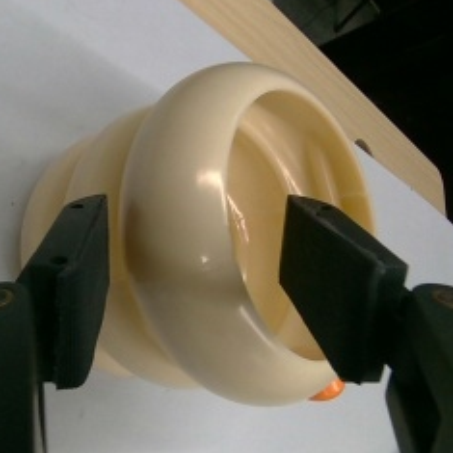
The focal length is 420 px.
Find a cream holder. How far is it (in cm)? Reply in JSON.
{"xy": [197, 162], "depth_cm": 9.8}
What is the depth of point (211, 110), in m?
0.103
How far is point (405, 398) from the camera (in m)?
0.070
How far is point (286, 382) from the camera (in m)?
0.102
